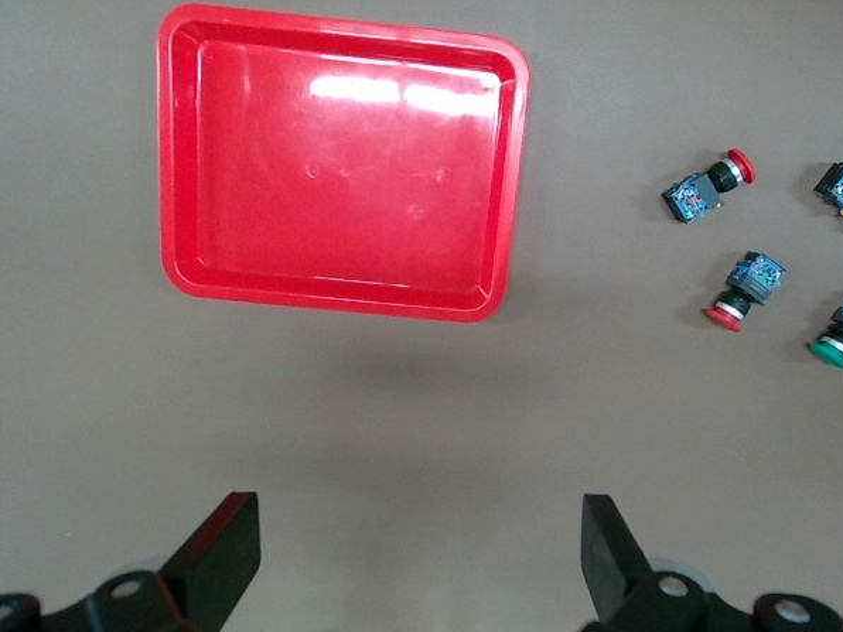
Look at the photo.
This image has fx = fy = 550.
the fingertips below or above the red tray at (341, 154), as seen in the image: below
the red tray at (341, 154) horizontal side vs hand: left
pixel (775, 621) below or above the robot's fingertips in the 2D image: below
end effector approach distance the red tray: 15 inches
